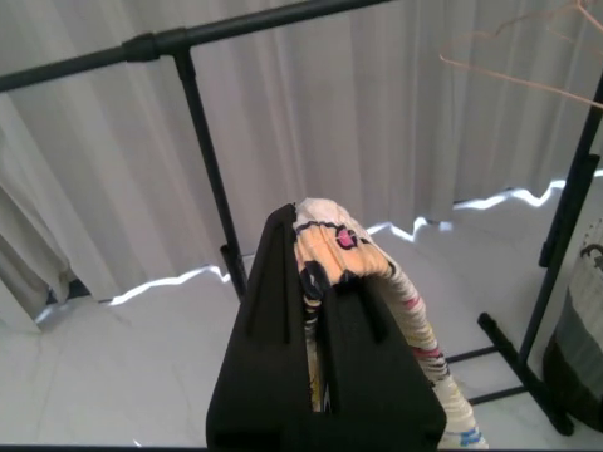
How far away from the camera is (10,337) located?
1604mm

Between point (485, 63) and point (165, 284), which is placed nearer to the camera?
point (485, 63)

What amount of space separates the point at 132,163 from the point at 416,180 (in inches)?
43.51

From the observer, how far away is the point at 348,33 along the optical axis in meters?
1.312

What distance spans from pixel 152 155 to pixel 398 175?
956 mm

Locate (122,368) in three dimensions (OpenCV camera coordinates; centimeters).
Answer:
(-65.8, 52.6, 145.2)

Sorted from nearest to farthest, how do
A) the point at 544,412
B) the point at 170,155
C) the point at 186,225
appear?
the point at 544,412
the point at 170,155
the point at 186,225

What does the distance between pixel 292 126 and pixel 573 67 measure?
105.0 centimetres

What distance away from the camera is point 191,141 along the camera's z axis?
55.06 inches

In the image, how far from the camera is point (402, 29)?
1.344 m

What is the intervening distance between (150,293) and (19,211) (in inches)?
23.50

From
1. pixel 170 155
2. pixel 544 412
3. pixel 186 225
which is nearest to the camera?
pixel 544 412

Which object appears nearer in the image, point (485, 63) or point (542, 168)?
point (485, 63)

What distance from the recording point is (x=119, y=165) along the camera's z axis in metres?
1.395

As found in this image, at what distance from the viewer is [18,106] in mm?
1162

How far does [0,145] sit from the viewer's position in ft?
3.965

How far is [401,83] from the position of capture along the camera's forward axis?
145.3 centimetres

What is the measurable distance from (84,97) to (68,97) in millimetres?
49

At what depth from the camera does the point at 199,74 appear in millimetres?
1271

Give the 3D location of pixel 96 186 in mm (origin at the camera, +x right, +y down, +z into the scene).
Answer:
(-746, -144, 1430)

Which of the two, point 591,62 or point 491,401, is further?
point 591,62

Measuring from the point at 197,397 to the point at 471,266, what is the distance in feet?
3.724

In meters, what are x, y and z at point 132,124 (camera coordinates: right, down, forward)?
(-0.562, -0.337, 1.321)
